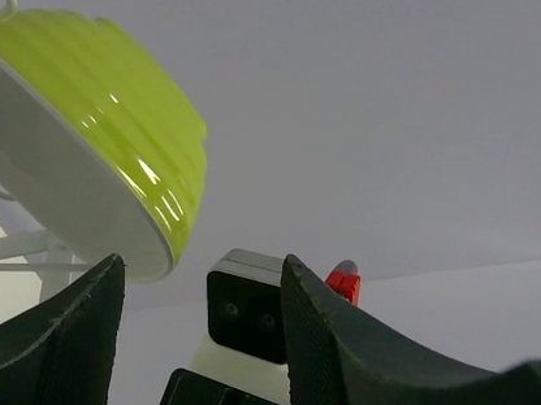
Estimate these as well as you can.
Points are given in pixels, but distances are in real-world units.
Q1. need distance the point at column 264, row 81 to the point at column 397, row 278
A rough figure will do. Answer in a sentence.
A1. The distance from the point at column 264, row 81 to the point at column 397, row 278 is 0.55 m.

Q2. Can you tell me whether the point at column 431, row 186 or the point at column 475, row 274 is closer to the camera? Answer in a sentence.
A2. The point at column 431, row 186 and the point at column 475, row 274 differ in depth, and the closer of them is the point at column 431, row 186.

Q3. i need the depth for the point at column 225, row 116
A rough figure will do. Answer in a sentence.
A3. The z-distance from the camera to the point at column 225, row 116 is 0.59 m.

Q4. What's the distance to the point at column 264, row 81 from the camera position? A rough figure will do. Answer in a sentence.
A4. The camera is separated from the point at column 264, row 81 by 0.56 m.

